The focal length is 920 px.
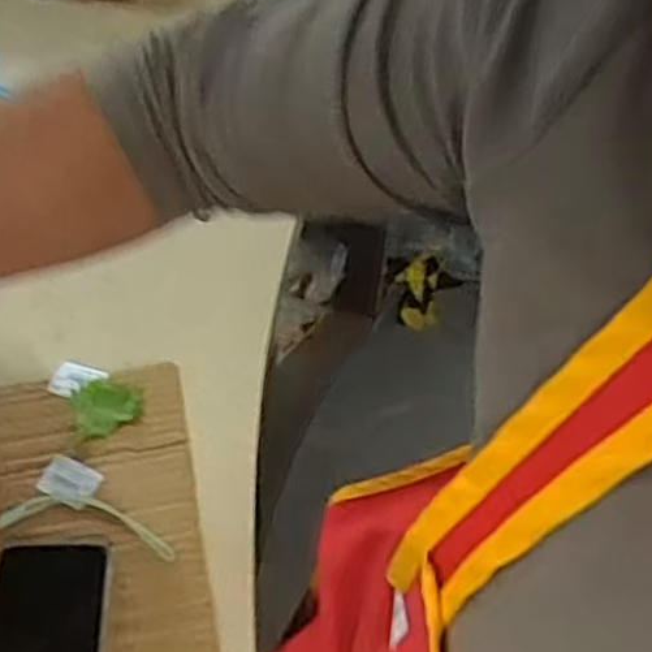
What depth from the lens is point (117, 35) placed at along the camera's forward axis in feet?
3.201

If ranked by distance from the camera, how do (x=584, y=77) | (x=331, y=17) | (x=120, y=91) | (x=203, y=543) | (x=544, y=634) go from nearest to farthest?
(x=584, y=77), (x=544, y=634), (x=331, y=17), (x=120, y=91), (x=203, y=543)

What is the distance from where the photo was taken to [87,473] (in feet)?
2.143

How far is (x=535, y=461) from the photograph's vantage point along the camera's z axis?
9.70 inches

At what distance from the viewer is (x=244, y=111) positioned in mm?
338

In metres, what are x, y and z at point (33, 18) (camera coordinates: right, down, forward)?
(-0.325, -0.341, 0.980)

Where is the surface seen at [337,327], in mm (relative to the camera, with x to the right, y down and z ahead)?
(19, 1, 1578)

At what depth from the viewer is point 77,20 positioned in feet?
3.216

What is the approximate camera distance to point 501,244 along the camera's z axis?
243 mm

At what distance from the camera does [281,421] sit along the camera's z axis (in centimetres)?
165.6

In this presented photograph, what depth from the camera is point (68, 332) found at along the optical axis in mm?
714

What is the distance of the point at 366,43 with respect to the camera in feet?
0.923

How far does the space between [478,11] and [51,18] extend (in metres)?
0.841

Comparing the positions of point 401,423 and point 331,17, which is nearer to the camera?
point 331,17

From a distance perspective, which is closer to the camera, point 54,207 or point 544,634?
point 544,634

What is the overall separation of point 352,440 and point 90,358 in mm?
900

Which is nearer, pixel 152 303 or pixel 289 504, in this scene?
pixel 152 303

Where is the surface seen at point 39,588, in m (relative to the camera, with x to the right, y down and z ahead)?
(-0.254, 0.232, 0.819)

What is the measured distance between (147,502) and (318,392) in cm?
100.3

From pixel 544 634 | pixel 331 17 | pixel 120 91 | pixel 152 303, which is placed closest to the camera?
pixel 544 634

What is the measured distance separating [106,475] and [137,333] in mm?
122

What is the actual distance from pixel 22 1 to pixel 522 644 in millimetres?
936

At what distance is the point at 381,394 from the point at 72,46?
0.813 meters
